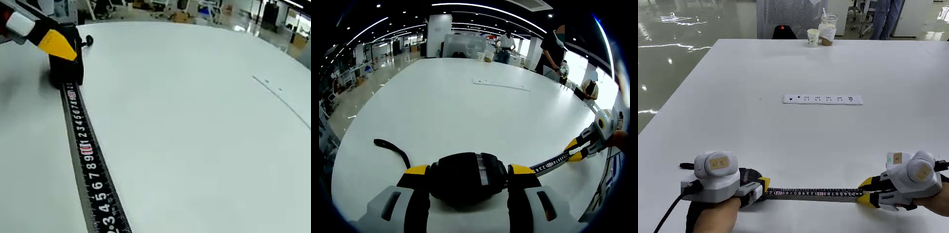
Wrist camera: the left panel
* **pixel (x=191, y=7) depth estimate:** 411.1 cm
* **the blade at (x=93, y=181) distance to camera:** 13.7 cm
* **pixel (x=33, y=214) depth:** 11.6 cm
* **spatial distance the blade at (x=93, y=181) to pixel (x=285, y=100):** 38.8 cm
* **pixel (x=183, y=76) → pixel (x=191, y=7) length:** 458.2 cm
* **depth reading for pixel (x=183, y=76):** 32.4 cm
* **proximity winner pixel (x=131, y=3) vs pixel (x=285, y=100):** Pixel (x=285, y=100)
* **pixel (x=159, y=66) z-depth:** 34.2 cm
